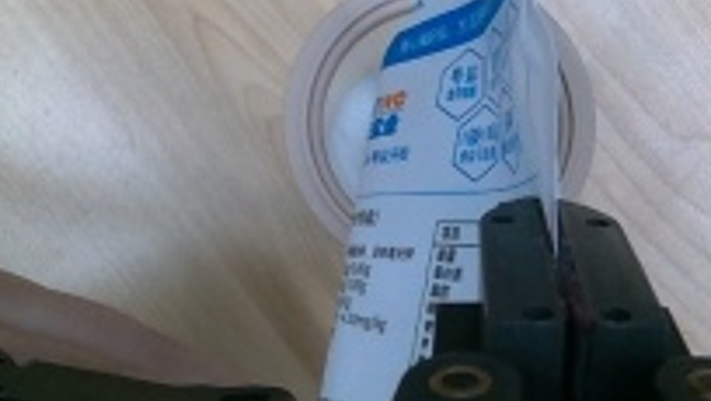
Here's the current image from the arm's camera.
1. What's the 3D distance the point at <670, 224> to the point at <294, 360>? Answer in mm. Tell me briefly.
A string stretched from the point at <670, 224> to the point at <294, 360> would measure 151 millimetres.
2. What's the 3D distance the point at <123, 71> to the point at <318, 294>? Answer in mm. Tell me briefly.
A string stretched from the point at <123, 71> to the point at <318, 294> would measure 108 millimetres.
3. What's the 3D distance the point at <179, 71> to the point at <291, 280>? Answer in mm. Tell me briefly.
A string stretched from the point at <179, 71> to the point at <291, 280> would measure 87 millimetres.
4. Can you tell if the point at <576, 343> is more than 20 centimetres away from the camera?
no
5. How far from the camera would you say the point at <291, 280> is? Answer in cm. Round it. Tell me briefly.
From the viewpoint of this photo, the point at <291, 280> is 29 centimetres away.
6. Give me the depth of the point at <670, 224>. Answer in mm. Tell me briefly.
The distance between the lens and the point at <670, 224> is 275 millimetres.
